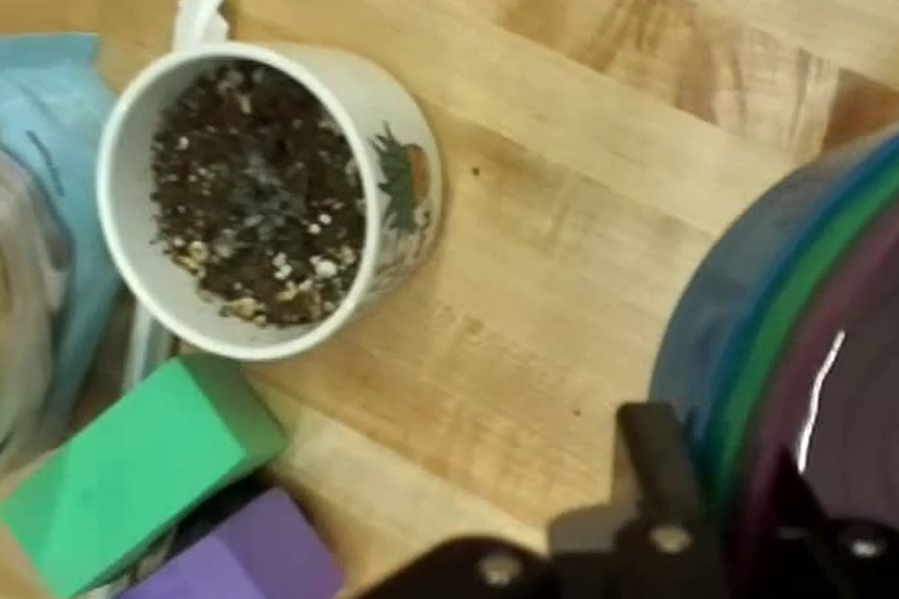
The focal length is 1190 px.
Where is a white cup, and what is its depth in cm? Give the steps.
Location: (375, 111)
Endpoints: (99, 200), (440, 200)
Apparent span = 440 − 99 = 341 px
Real span ≈ 9.0 cm
Distance from the camera = focal length × real span ÷ apparent span = 1190 × 9.0 ÷ 341 = 31.4 cm
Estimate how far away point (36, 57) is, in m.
0.344
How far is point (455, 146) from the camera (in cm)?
33.6
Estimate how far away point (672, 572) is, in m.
0.120
